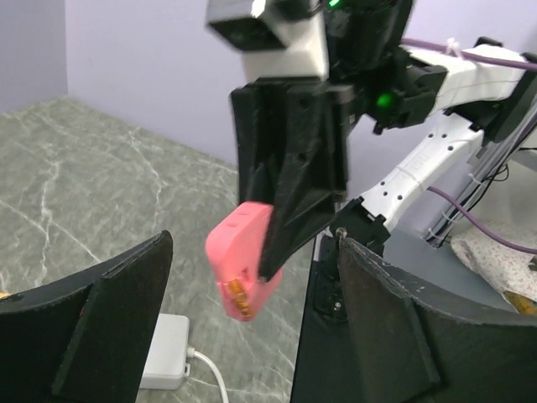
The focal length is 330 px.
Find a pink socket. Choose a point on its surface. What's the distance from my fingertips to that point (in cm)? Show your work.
Where the fingertips would meet: at (254, 242), depth ~ 14.9 cm
Pink socket: at (233, 245), depth ~ 17.9 cm
Forward = object depth - fingertip depth = 17.9 - 14.9 = 3.0 cm
Right of the fingertips ~ -1.2 cm
Down from the fingertips ~ 0.5 cm
Straight-line distance = sqrt(forward**2 + right**2 + down**2) = sqrt(3.0**2 + (-1.2)**2 + 0.5**2) = 3.3 cm
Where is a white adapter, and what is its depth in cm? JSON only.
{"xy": [166, 369], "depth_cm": 34.8}
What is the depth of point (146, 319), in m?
0.120
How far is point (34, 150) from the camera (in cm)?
61.8
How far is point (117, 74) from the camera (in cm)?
79.4
